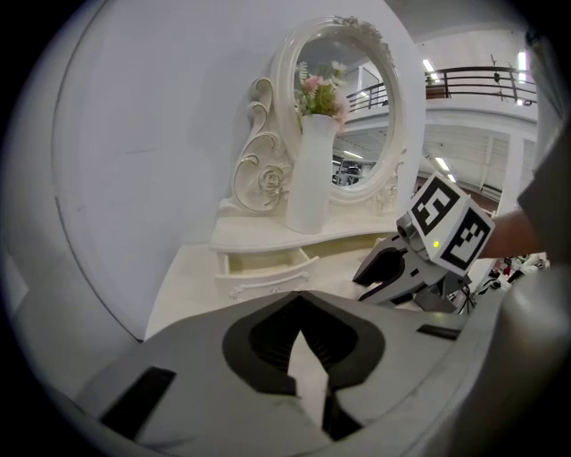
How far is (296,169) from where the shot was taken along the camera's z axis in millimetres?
261

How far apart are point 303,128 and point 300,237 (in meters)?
0.219

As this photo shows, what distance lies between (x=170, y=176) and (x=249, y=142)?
0.678 feet

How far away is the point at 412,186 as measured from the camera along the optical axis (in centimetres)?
61.2

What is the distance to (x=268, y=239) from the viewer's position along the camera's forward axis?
0.819 ft

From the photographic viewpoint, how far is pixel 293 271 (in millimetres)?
207

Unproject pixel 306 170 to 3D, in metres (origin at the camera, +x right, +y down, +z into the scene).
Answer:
(0.028, -0.106, 0.251)

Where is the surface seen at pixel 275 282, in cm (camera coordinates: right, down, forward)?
(-2.5, 8.7, 19.3)

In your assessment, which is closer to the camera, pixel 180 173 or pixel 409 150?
pixel 180 173

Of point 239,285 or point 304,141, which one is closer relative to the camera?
point 239,285

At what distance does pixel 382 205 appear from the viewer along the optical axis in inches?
19.96

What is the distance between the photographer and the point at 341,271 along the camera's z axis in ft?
1.047

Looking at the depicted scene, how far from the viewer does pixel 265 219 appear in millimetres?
330

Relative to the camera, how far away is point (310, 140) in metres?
0.233

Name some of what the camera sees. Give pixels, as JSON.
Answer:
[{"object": "oval mirror", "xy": [354, 113]}]

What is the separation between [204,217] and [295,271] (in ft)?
0.896

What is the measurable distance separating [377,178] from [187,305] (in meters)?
0.647

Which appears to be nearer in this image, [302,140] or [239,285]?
[239,285]
